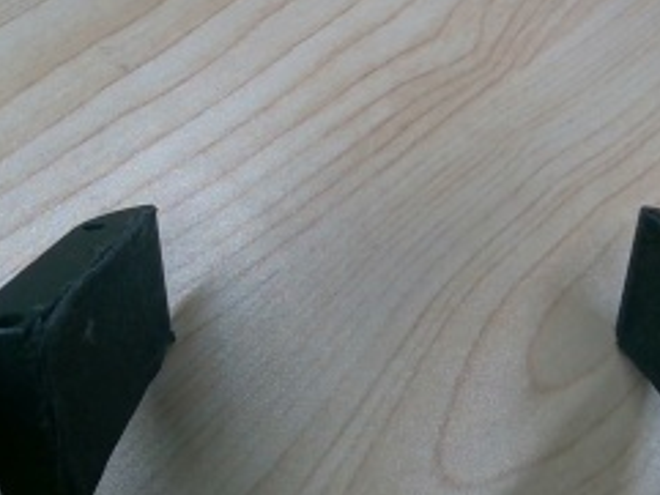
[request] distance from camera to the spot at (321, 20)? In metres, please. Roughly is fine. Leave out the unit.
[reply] 0.13
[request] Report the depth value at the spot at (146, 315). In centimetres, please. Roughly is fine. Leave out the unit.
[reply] 9
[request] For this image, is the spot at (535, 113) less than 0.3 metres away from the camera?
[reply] Yes.
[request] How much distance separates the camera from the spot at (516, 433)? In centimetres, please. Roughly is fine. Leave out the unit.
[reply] 10
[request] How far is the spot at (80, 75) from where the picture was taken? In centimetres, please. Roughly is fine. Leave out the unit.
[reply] 13
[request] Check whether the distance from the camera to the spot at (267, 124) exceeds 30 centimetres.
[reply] No.
